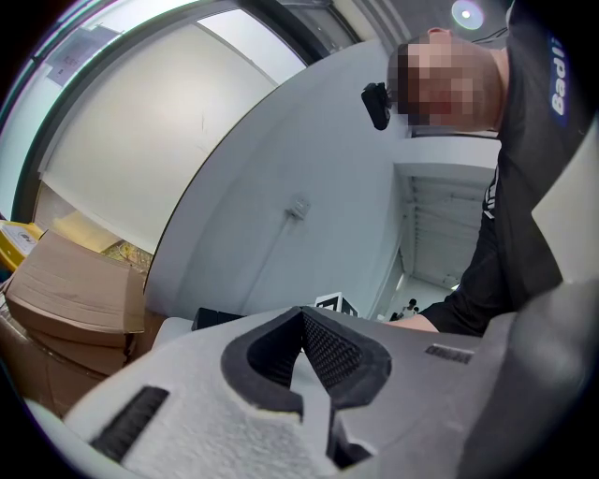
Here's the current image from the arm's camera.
Q1. At what distance from the camera does the surface at <382, 200> appear?
A1. 44.3 in

Q2. What's the 3D distance the surface at <416, 289> to the surface at <413, 198>?
A2. 152.4 in

Q3. Camera distance of the surface at <416, 289>?
A3. 148.6 in

Q4. Need the closer of the surface at <430, 245> and the surface at <272, 177> to the camera.
A4. The surface at <272, 177>

Q5. Check which of the surface at <210, 203> and the surface at <348, 164> is farther from the camera.
A5. The surface at <348, 164>

Q6. The surface at <413, 198> is how far from the camera?
A6. 63.7 in

